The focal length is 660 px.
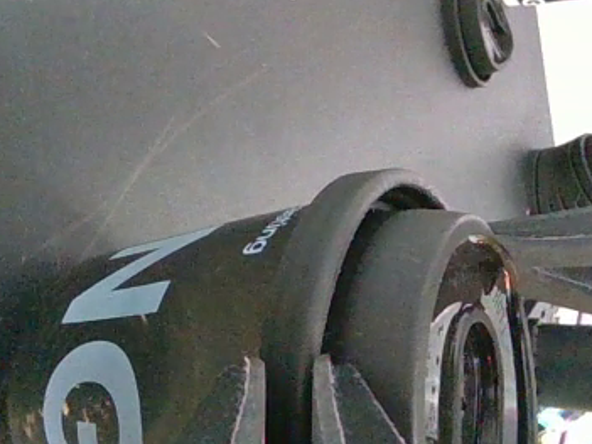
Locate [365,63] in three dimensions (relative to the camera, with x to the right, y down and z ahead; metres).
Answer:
(0.035, -0.080, 0.332)

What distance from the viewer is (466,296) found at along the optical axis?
0.400 ft

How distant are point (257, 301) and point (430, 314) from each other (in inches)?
1.09

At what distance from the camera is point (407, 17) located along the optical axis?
384mm

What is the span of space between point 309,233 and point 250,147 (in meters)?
0.14

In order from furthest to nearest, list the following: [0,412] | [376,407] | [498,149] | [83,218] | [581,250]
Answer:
1. [498,149]
2. [83,218]
3. [0,412]
4. [581,250]
5. [376,407]

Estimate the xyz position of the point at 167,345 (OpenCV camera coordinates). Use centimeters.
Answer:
(-2.2, 2.1, 11.7)

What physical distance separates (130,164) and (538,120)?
551mm

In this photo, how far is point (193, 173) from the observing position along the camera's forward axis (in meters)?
0.22

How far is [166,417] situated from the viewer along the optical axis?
114 mm

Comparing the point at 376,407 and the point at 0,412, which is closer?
the point at 376,407

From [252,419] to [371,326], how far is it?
29 millimetres

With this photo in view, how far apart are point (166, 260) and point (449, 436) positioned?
6.2cm

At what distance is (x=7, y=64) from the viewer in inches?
6.34

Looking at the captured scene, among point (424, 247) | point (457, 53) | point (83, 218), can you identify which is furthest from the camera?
point (457, 53)

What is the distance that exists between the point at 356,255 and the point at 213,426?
45 millimetres

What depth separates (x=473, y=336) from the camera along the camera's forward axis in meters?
0.12

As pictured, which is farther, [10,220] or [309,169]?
[309,169]

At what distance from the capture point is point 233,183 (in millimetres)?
236

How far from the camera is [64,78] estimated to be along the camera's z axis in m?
0.17

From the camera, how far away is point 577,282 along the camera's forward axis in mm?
150

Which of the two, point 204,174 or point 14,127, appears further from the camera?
point 204,174

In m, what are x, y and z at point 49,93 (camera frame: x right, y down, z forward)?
(-0.065, -0.034, 0.172)
